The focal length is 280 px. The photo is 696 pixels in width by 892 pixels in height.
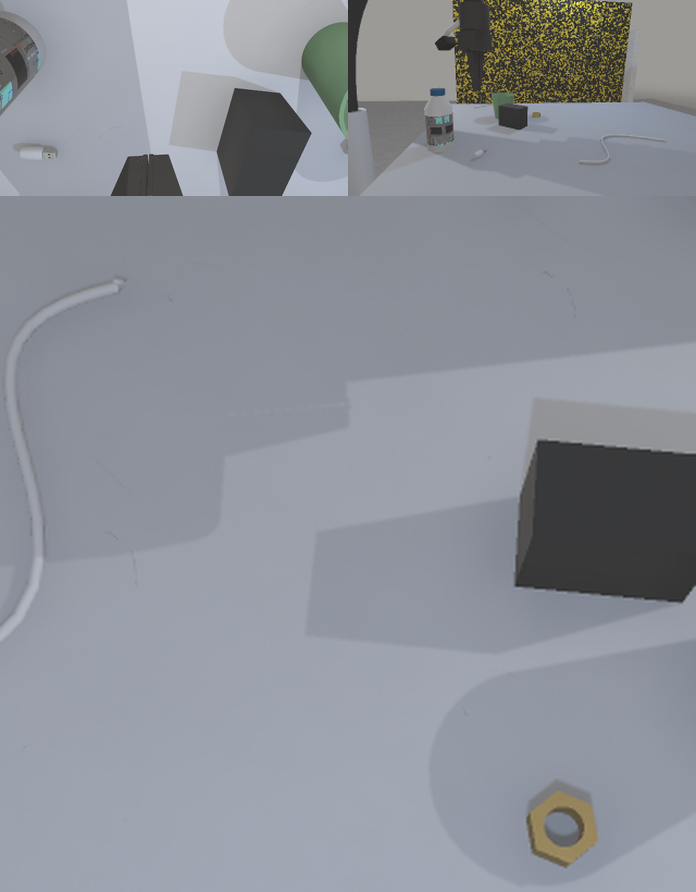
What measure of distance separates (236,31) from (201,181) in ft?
0.552

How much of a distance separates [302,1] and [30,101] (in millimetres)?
243

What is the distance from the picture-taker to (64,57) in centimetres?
23.3

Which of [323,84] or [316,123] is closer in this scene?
[323,84]

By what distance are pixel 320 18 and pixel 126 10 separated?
154 mm

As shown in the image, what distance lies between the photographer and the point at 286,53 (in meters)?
0.241

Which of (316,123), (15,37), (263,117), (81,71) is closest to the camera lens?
(15,37)

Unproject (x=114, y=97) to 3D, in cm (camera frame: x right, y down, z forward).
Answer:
(-5.3, -0.1, 25.3)

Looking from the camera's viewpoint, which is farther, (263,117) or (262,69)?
(262,69)

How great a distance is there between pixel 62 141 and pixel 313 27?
0.247 meters

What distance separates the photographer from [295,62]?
0.246m

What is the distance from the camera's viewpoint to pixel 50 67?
0.236 metres

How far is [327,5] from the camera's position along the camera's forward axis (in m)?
0.223

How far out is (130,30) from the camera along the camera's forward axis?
0.735 ft

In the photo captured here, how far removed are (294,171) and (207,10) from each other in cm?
20.5

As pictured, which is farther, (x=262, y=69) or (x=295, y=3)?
(x=262, y=69)

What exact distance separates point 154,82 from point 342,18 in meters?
0.163

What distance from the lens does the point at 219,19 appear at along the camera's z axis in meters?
0.224

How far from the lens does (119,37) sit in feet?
0.744

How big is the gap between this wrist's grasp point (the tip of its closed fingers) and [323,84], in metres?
0.139

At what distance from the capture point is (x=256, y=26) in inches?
8.97

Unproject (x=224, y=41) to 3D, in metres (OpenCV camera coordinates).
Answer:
(0.041, -0.047, 0.233)

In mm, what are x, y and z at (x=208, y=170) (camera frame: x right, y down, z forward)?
(36, 78, 303)

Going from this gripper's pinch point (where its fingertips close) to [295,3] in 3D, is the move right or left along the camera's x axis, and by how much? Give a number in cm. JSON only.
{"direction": "right", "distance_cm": 10.6}

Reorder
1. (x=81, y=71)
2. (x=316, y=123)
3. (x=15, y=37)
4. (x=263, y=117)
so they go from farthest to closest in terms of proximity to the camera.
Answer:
(x=316, y=123), (x=81, y=71), (x=263, y=117), (x=15, y=37)

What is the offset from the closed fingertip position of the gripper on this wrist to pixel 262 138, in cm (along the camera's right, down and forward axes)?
(7.7, -0.3, 7.1)
